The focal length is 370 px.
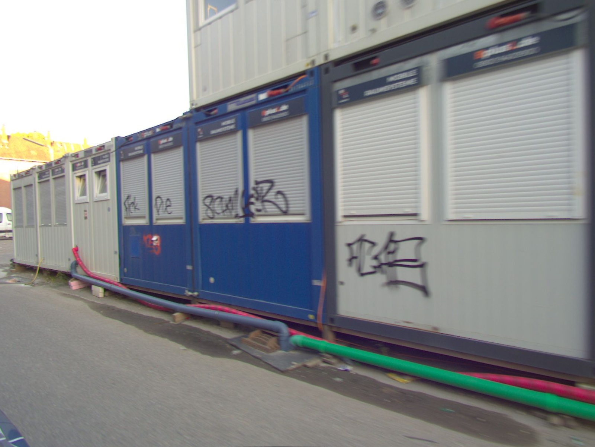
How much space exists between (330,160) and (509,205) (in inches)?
69.8

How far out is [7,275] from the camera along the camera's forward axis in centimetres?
1098

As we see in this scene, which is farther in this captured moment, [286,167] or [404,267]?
[286,167]

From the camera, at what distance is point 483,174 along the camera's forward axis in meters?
3.12

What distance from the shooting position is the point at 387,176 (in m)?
3.62

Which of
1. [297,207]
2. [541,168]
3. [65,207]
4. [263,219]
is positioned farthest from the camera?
[65,207]

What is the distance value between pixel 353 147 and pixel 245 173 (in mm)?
1630

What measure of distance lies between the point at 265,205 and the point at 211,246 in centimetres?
125

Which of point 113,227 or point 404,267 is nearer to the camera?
point 404,267

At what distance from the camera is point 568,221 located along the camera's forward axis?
281cm

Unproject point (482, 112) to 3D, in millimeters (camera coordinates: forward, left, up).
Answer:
(3113, -1515, 880)

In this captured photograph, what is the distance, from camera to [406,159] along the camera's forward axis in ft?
11.5

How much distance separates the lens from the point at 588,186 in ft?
8.90

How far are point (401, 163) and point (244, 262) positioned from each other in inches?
95.2

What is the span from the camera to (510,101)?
3.00m

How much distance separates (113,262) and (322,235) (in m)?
5.08

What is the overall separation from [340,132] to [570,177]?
6.61ft

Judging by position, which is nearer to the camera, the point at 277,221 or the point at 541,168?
the point at 541,168

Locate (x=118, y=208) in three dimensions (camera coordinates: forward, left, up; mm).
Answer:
(7001, 3445, 289)

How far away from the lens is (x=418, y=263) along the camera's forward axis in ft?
11.5

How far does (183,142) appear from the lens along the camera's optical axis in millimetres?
5660

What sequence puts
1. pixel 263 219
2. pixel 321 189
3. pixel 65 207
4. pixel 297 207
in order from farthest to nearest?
pixel 65 207, pixel 263 219, pixel 297 207, pixel 321 189

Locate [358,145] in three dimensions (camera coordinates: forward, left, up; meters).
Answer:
(3.82, -0.62, 0.78)
